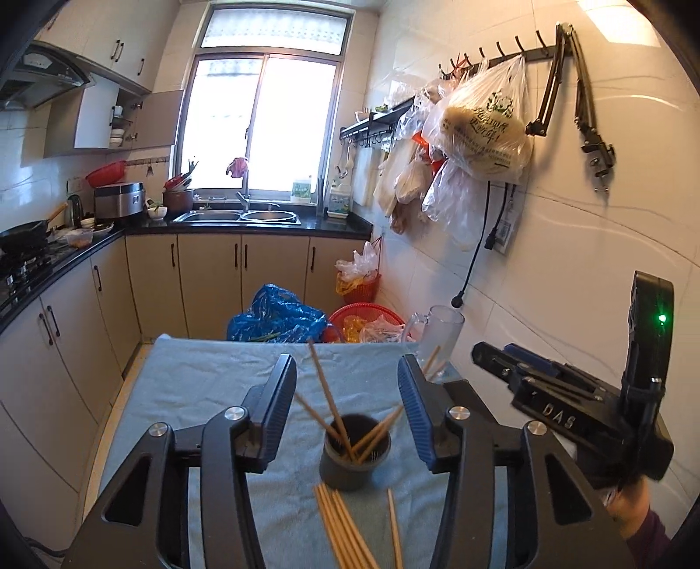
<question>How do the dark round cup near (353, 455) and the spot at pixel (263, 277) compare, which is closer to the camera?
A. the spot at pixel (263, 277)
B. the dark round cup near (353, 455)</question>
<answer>B</answer>
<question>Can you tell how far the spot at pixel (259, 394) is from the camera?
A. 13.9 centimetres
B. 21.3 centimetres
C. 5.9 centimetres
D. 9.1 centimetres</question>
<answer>D</answer>
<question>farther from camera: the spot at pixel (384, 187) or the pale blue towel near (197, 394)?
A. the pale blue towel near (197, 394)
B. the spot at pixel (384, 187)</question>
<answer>B</answer>
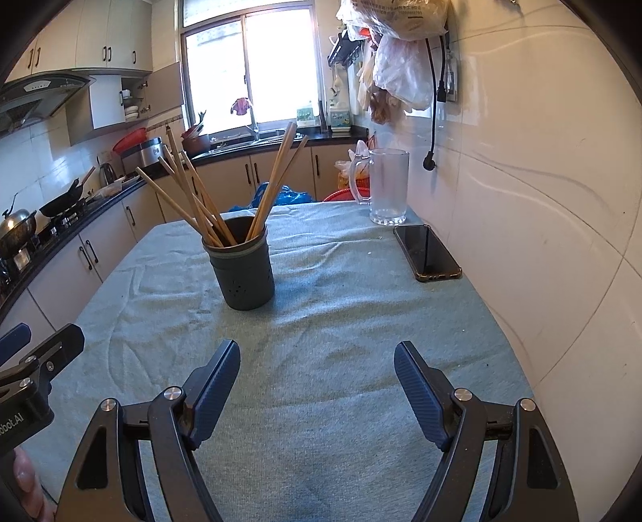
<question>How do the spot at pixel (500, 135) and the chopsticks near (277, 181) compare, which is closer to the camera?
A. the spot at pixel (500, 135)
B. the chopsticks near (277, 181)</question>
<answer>B</answer>
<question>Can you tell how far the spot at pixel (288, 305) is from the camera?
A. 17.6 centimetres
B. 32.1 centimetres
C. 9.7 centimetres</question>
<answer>B</answer>
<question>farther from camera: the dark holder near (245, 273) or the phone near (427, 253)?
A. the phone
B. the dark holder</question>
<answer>A</answer>
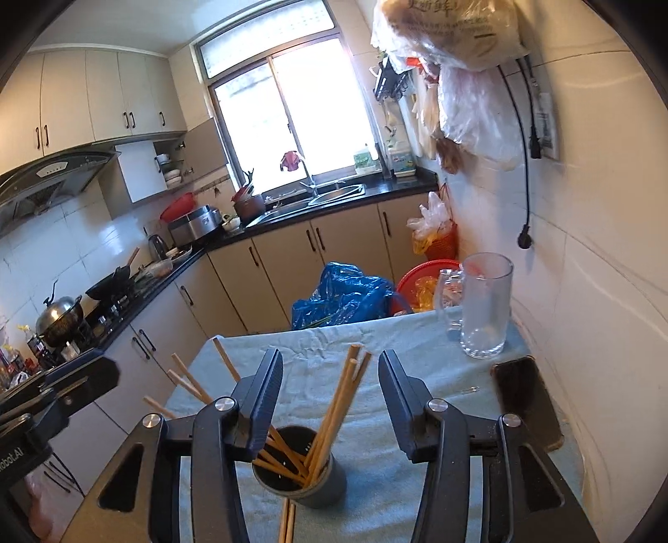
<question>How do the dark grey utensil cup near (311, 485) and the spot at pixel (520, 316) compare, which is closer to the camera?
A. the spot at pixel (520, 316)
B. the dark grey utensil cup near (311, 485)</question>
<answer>B</answer>
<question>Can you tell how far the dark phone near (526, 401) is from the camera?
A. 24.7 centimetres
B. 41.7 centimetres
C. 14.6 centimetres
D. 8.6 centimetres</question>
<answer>A</answer>
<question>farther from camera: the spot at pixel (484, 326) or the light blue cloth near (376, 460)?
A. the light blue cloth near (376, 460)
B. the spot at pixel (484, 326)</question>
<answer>B</answer>
